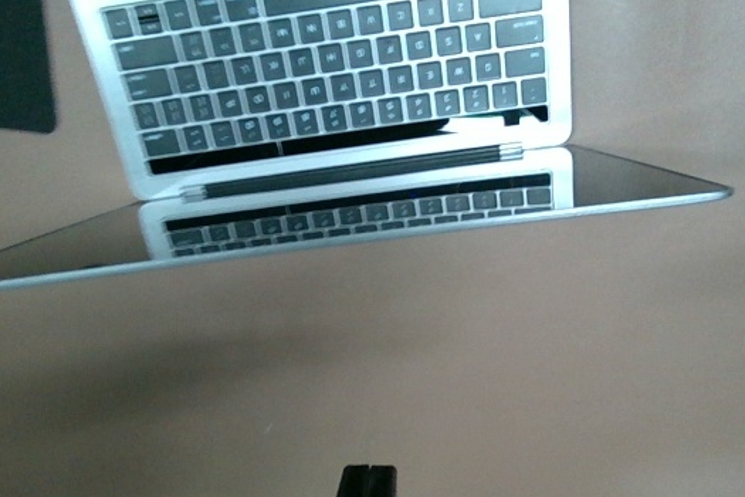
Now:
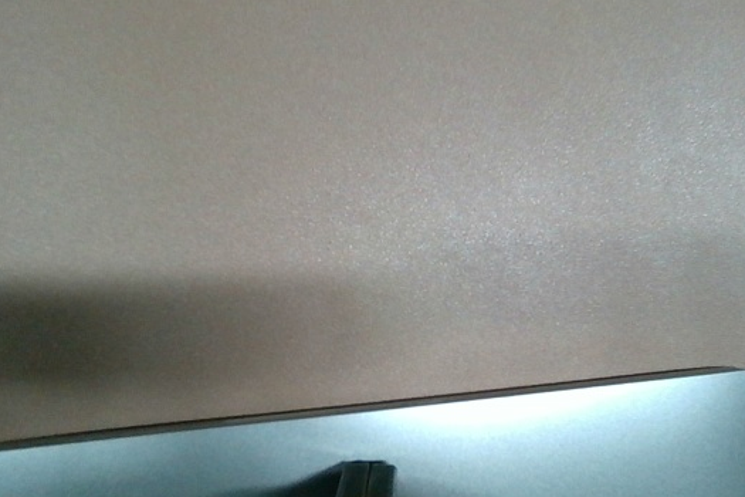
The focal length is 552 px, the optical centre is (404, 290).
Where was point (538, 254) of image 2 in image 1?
out of view
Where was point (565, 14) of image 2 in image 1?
out of view
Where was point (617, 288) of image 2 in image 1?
out of view
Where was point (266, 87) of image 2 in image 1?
out of view
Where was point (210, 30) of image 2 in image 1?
out of view
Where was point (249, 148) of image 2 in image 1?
out of view
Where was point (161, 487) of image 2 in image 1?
out of view
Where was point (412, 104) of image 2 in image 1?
out of view
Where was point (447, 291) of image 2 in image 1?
out of view
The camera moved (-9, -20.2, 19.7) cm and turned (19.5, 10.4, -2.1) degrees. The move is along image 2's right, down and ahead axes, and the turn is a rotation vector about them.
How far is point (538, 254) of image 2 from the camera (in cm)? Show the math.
In image 1: out of view, so can't triangulate
Depth by eye ~ 17.6 cm
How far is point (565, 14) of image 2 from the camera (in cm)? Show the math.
In image 1: out of view, so can't triangulate
Depth by eye ~ 17.5 cm
